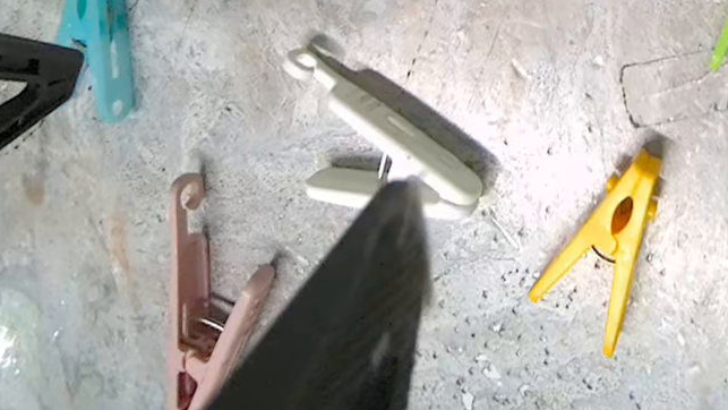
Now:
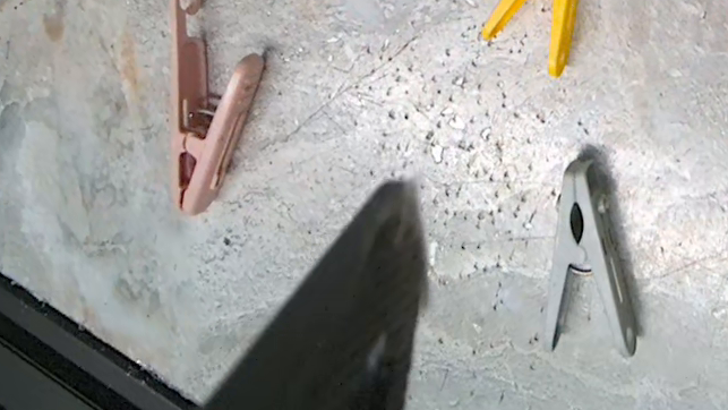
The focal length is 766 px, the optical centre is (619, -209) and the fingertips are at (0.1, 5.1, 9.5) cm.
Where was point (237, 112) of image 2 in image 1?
[244, 331]
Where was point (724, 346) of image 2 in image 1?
out of view
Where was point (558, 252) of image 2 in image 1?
out of view
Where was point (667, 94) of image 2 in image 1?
out of view
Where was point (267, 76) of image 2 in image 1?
[277, 286]
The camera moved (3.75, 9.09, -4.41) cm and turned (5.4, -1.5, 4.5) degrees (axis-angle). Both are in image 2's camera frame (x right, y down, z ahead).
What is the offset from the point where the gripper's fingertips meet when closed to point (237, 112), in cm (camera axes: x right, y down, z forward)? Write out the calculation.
In image 1: (244, 331)
Lens distortion: small
With the camera's turn undone = (244, 331) rotated by (-5.4, 1.5, -4.5) degrees = (290, 469)
Parallax in y = 469 - 112 = 357 px
Pixels from centre = 469 - (-209) = 678 px
Depth = (focal length × move down - pixels from centre × move ahead) / parallax = (766 × 9.09 - 678 × (-4.41)) / 357 = (6962.94 - (-2989.98)) / 357 = 9952.92 / 357 = 27.9 cm
Right of the camera ≈ -14.0 cm
Down from the camera ≈ 11.0 cm
From the fingertips = (right, down, depth) - fingertips = (-14.0, 11.0, 27.9) - (0.1, 5.1, 9.5) = (-14.1, 5.9, 18.4) cm
Would closing now pinch that exact spot? no
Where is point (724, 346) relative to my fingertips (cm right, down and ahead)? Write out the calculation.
In image 1: out of view, so can't triangulate
Depth by eye ≈ 24.8 cm
Right of the camera ≈ 3.4 cm
Down from the camera ≈ 16.8 cm
From the fingertips = (right, down, depth) - fingertips = (3.4, 16.8, 24.8) - (0.1, 5.1, 9.5) = (3.3, 11.7, 15.3) cm
Would closing now pinch that exact spot? no
